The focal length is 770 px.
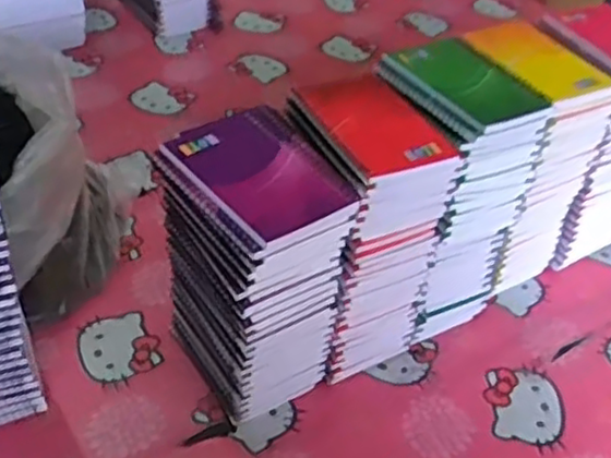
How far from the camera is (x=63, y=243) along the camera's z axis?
0.770 metres

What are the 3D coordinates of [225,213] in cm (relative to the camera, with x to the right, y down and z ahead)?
(-5.4, -1.1, 51.8)

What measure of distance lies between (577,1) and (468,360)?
0.816 metres

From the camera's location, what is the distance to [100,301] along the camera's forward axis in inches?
30.32

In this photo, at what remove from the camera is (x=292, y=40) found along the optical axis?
1.239 m

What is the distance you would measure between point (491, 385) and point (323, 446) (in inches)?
7.09

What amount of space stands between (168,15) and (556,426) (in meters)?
0.830

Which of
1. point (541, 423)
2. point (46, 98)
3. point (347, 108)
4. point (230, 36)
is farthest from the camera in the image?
point (230, 36)

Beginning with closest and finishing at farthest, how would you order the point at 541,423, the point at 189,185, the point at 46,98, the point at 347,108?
the point at 189,185 < the point at 347,108 < the point at 541,423 < the point at 46,98

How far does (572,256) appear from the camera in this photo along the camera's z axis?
0.873 metres

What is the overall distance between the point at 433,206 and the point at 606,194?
0.295 metres

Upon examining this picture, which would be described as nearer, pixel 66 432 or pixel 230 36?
pixel 66 432

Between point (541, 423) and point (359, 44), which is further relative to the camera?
point (359, 44)

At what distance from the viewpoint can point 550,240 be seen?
2.737 ft

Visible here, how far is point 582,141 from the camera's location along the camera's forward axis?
73.3 cm

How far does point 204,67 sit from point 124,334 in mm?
543

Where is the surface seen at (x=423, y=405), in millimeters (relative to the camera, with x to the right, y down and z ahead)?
(109, 163, 717)

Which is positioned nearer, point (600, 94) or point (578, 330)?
point (600, 94)

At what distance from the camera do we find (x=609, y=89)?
0.693 metres

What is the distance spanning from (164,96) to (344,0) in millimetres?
435

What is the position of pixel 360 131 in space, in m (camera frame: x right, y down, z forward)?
(0.043, -0.077, 0.610)

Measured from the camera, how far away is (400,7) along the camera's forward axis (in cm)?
140.6

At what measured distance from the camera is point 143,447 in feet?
2.145
